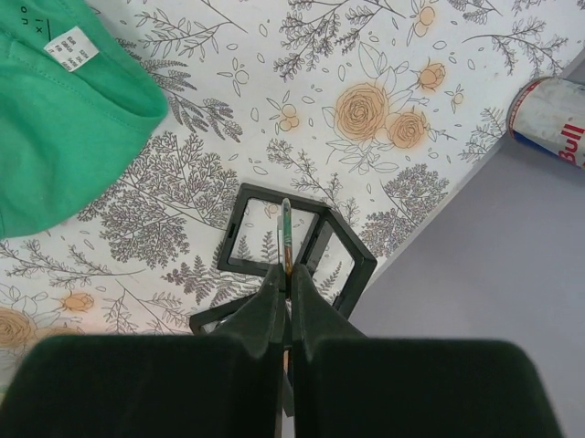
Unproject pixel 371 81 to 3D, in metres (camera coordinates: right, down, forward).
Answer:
(0.053, -0.095, 0.241)

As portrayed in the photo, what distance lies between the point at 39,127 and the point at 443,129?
0.875 ft

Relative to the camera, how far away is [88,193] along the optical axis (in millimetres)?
223

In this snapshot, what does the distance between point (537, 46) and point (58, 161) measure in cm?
33.1

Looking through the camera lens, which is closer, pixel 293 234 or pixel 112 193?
pixel 112 193

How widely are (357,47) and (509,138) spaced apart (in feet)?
0.51

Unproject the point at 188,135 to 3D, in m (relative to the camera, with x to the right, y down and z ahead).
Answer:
(-0.066, -0.056, 0.229)

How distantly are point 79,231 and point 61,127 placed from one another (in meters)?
0.07

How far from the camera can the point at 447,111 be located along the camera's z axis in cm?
26.5

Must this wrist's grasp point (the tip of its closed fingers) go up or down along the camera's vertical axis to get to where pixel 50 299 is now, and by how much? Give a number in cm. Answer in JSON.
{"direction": "down", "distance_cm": 3.7}

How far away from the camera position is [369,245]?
30.8cm

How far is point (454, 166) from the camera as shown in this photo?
291mm

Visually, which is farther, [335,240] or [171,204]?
[335,240]

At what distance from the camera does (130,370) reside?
0.106ft

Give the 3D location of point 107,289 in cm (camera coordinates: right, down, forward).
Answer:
(-13.9, 5.0, 26.7)

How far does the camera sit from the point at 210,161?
0.24 meters

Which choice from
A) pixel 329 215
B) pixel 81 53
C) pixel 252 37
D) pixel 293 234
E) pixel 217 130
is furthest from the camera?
pixel 293 234

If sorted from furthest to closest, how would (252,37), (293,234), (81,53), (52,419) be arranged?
(293,234)
(252,37)
(81,53)
(52,419)

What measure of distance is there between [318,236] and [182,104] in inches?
5.13

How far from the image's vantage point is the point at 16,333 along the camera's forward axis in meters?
0.27

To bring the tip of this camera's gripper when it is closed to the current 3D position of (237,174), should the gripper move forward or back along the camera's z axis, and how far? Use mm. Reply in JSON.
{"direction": "forward", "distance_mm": 100}

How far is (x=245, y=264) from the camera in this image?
0.916ft

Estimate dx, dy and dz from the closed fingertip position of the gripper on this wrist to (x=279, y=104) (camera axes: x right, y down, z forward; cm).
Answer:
(-0.7, -9.6, 8.4)

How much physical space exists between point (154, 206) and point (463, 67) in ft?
0.78

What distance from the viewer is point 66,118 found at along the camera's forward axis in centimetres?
20.1

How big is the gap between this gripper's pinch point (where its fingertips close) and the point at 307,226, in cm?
13.5

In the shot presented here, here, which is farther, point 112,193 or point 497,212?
point 497,212
